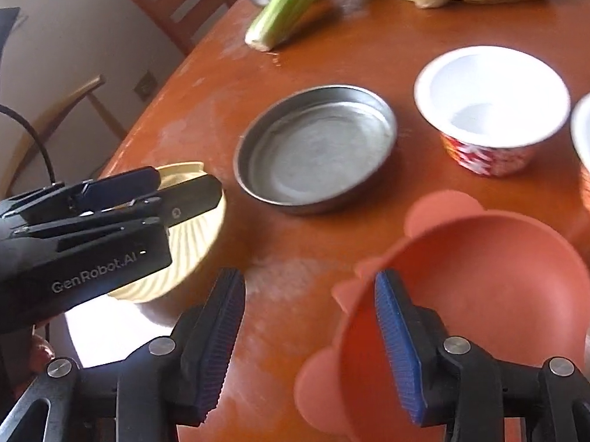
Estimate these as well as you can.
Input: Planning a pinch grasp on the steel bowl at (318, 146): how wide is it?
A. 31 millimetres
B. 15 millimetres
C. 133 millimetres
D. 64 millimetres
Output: C
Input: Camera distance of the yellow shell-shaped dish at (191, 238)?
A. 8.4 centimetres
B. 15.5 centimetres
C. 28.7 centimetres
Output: C
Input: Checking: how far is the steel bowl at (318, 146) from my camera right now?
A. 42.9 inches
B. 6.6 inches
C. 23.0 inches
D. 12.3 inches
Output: D
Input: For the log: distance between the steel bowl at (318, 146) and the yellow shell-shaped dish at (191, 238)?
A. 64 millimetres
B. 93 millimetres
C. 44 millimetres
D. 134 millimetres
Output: D
